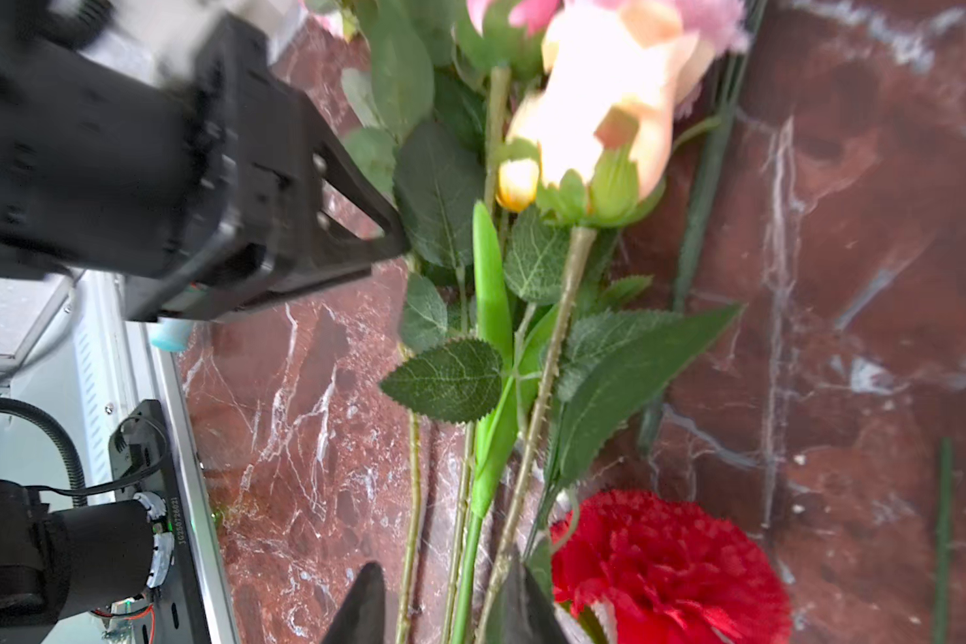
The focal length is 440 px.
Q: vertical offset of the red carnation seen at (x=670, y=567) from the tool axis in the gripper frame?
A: The TCP, moving up or down in the end effector's frame to center on the red carnation seen at (x=670, y=567), needs to go 0.029 m down.
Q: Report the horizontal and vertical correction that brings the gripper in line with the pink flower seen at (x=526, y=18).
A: Before approaching the pink flower seen at (x=526, y=18), the arm must first move 0.028 m to the right and 0.110 m up.
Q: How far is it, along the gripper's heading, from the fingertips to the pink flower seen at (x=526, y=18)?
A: Only counting the approach direction, the pink flower seen at (x=526, y=18) is forward of the fingertip plane by 0.118 m.
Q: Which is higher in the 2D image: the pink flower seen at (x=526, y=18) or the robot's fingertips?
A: In the 2D image, the pink flower seen at (x=526, y=18) appears higher than the robot's fingertips.
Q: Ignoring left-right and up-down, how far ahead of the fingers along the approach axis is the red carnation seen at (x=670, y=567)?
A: Ignoring sideways offset, the red carnation is ahead of the fingertips along the gripper's pointing direction by 0.025 m.
